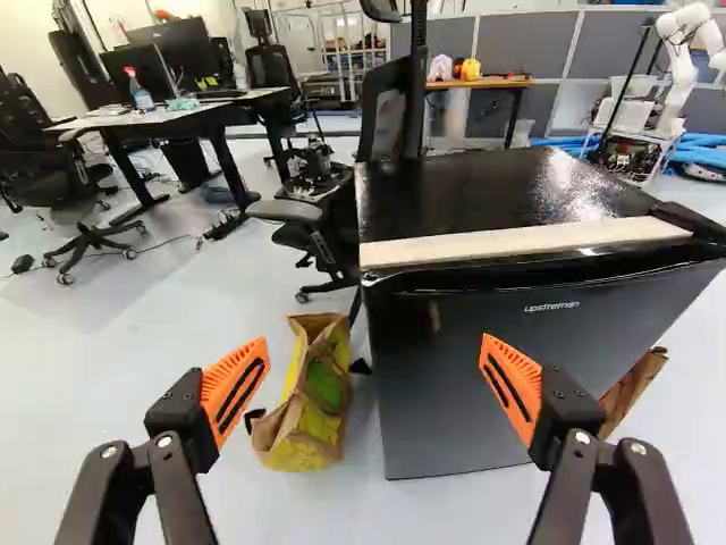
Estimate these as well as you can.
Give the depth of pixel (219, 157) relative to the camera. [m]
1.73

Work out how far the bag at (307, 409) is from the camera's viewpoint. [m]
0.79

What's farther from the viewpoint: pixel (526, 112) or pixel (664, 445)?
pixel (526, 112)

What distance separates pixel (526, 117) from the camera (m)?
2.70

